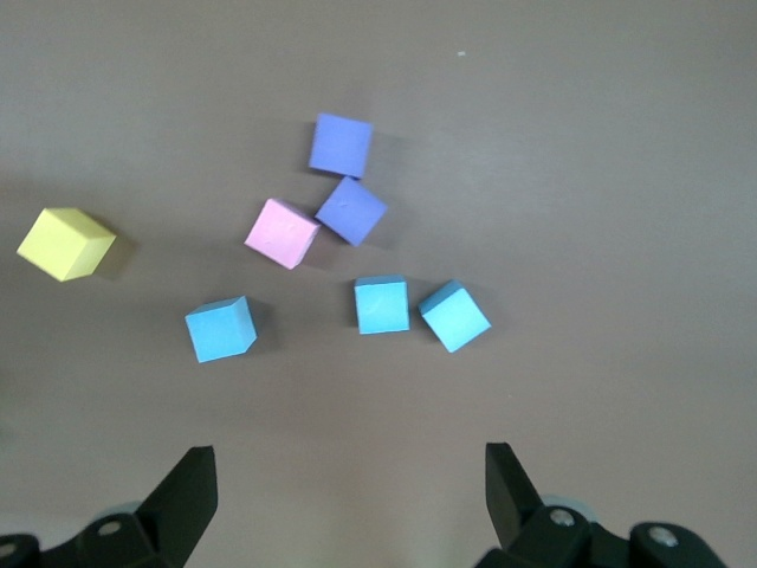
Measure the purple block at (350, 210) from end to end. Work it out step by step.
True size ≈ 6.1 cm
Opposite edges: (330, 195), (373, 227)
Size in the image = √((373 − 330)² + (227 − 195)²) = 54 px
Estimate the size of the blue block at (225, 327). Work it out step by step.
True size ≈ 7.4 cm
Opposite edges: (192, 338), (252, 320)
Size in the image = √((252 − 192)² + (338 − 320)²) = 63 px
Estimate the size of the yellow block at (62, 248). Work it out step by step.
True size ≈ 8.1 cm
Opposite edges: (47, 272), (85, 215)
Size in the image = √((85 − 47)² + (272 − 215)²) = 69 px
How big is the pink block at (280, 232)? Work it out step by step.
True size ≈ 6.8 cm
Opposite edges: (256, 219), (308, 248)
Size in the image = √((308 − 256)² + (248 − 219)²) = 60 px
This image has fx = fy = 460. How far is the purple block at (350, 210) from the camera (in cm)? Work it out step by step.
Distance from the camera = focal length × true size / size in the image = 460 × 6.1 / 54 = 52.0 cm
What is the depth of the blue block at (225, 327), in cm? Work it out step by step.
Distance from the camera = focal length × true size / size in the image = 460 × 7.4 / 63 = 54.0 cm
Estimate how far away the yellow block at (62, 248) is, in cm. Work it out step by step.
Distance from the camera = focal length × true size / size in the image = 460 × 8.1 / 69 = 54.0 cm
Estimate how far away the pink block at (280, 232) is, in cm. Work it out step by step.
Distance from the camera = focal length × true size / size in the image = 460 × 6.8 / 60 = 52.1 cm
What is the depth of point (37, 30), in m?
0.54
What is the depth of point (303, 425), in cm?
63.9
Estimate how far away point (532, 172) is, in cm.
57.7
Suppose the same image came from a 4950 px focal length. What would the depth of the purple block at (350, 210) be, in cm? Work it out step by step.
Distance from the camera = focal length × true size / size in the image = 4950 × 6.1 / 54 = 559.2 cm
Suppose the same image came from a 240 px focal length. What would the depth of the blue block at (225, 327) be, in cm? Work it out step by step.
Distance from the camera = focal length × true size / size in the image = 240 × 7.4 / 63 = 28.2 cm
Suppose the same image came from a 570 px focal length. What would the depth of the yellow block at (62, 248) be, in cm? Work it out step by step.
Distance from the camera = focal length × true size / size in the image = 570 × 8.1 / 69 = 66.9 cm
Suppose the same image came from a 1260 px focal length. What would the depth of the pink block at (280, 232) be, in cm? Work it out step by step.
Distance from the camera = focal length × true size / size in the image = 1260 × 6.8 / 60 = 142.8 cm
